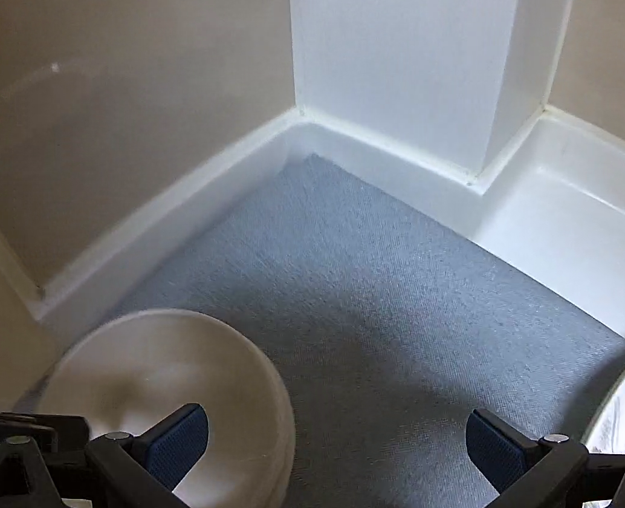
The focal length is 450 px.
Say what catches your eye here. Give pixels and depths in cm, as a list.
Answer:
- mat (372, 294): 26.2 cm

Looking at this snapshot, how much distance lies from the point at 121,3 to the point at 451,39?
17.3 centimetres

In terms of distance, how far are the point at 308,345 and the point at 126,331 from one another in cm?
10.0

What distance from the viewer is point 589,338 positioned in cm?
23.4

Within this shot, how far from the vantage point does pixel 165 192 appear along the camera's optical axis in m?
0.270

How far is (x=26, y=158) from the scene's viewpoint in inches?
7.27

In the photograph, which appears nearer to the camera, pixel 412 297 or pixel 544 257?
pixel 412 297

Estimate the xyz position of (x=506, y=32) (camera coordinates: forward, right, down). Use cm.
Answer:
(20.1, 9.8, -11.9)

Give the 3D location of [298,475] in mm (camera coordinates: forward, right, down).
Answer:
(197, -7, 105)

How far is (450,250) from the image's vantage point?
282mm

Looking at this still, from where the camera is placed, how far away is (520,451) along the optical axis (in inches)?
3.63

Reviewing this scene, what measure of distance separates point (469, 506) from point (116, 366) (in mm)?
177

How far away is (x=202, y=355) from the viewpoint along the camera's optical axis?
0.620ft

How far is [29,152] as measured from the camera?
0.185 metres

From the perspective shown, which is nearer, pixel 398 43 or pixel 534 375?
pixel 534 375

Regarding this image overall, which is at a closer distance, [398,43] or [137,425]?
[137,425]

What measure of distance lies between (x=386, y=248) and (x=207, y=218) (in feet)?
0.385

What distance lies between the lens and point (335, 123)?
1.039 feet
